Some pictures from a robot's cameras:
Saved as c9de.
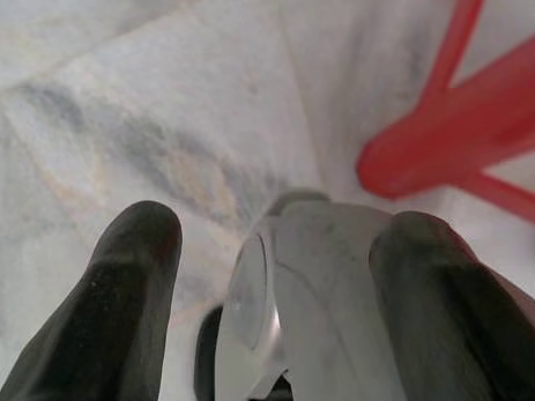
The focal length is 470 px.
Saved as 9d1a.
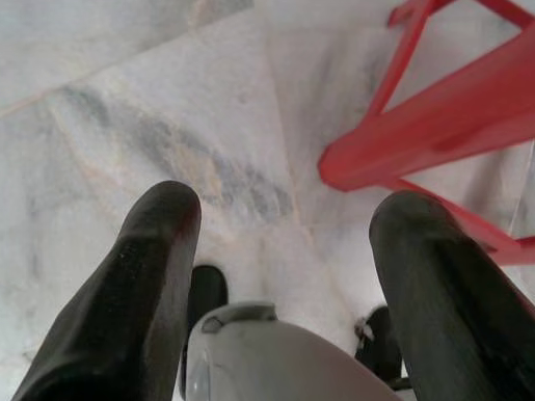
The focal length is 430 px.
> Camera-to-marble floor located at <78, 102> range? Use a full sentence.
From where the picture was taken, the marble floor located at <78, 102> is about 0.625 m away.
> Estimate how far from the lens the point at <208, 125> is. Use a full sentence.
The distance between the lens and the point at <208, 125> is 0.651 m.
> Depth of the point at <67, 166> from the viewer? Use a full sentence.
The distance between the lens and the point at <67, 166> is 0.616 m.
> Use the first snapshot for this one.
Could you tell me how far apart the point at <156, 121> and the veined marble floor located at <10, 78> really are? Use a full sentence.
The point at <156, 121> and the veined marble floor located at <10, 78> are 0.173 m apart.
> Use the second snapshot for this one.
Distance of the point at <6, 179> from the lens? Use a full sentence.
The point at <6, 179> appears at a camera distance of 0.602 m.
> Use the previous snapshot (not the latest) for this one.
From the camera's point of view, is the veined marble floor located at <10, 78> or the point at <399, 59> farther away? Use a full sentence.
Checking the point at <399, 59> against the veined marble floor located at <10, 78>, the farther from the camera turns out to be the point at <399, 59>.
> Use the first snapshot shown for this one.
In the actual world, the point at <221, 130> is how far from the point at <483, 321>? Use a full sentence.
A straight line from the point at <221, 130> to the point at <483, 321> would be 0.523 m long.
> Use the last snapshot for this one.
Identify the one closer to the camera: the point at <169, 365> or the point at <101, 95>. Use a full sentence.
Weighing the point at <169, 365> against the point at <101, 95> for camera distance, the nearer is the point at <169, 365>.
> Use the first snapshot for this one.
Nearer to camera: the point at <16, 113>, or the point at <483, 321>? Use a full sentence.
Of the point at <483, 321> and the point at <16, 113>, the one nearer the lens is the point at <483, 321>.
